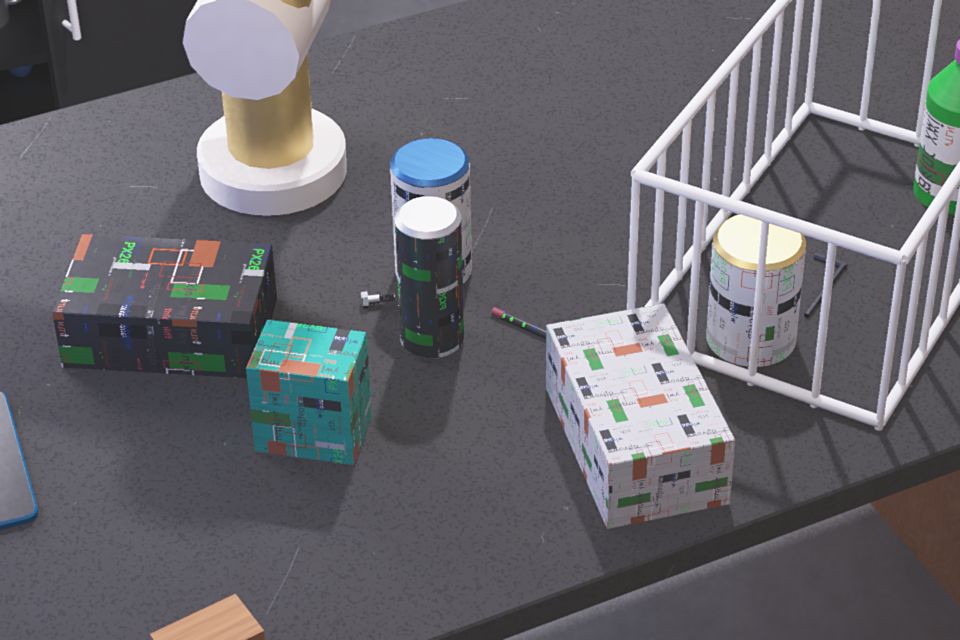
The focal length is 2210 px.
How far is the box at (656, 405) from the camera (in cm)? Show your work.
True span ≈ 11.7 cm
Edges: (570, 443), (705, 385)
Span in the image = √((705 - 570)² + (443 - 385)²) = 147 px
Depth = focal length × true span / span in the image = 2210 × 11.7 / 147 = 175.9 cm
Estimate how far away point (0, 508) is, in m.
1.687
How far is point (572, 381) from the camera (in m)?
1.700
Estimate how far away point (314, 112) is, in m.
2.038
